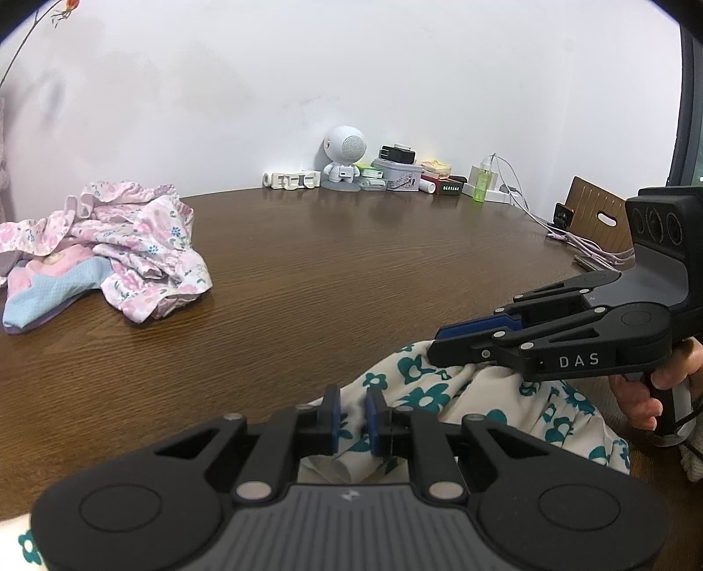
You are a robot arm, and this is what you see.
Question: How far does the point at (156, 301) sit from the point at (365, 173)? [inches] Format: JSON
Answer: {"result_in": 21.9}

Question: Between the point at (156, 301) and the point at (516, 147), what's closest to the camera? Format: JSON
Answer: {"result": "point at (156, 301)"}

Question: Less than 30 in from the camera: is that where the point at (264, 210) is? Format: JSON
Answer: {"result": true}

Question: Can you measure the point at (599, 417) to the point at (516, 147)? [inches] Format: JSON
Answer: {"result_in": 48.8}

Question: Which is the more faraway one, the point at (149, 88) or the point at (599, 417)? Format: JSON
Answer: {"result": "point at (149, 88)"}

